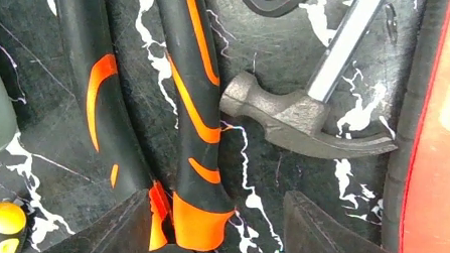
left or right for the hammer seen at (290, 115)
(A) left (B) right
(B)

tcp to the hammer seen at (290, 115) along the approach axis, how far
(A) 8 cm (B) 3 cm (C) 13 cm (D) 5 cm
(B)

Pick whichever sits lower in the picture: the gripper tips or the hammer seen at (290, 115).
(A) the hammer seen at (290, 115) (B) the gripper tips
(B)

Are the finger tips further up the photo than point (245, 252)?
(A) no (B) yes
(B)

